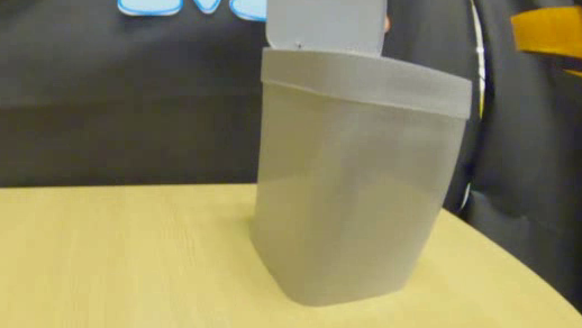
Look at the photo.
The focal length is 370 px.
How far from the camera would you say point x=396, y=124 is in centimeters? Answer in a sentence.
I'd say 36.8 centimeters.
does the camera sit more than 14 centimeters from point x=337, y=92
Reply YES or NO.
YES
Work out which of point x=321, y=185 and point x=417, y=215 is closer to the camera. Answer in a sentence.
Point x=321, y=185 is closest.
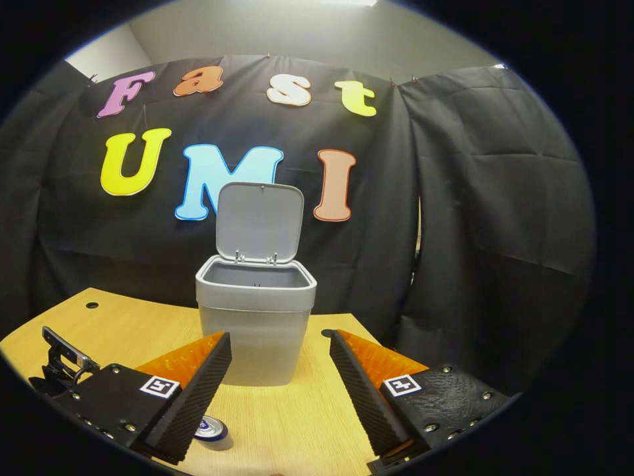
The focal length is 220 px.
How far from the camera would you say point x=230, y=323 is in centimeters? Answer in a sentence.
I'd say 27.8 centimeters.
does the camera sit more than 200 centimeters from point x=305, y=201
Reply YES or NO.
NO
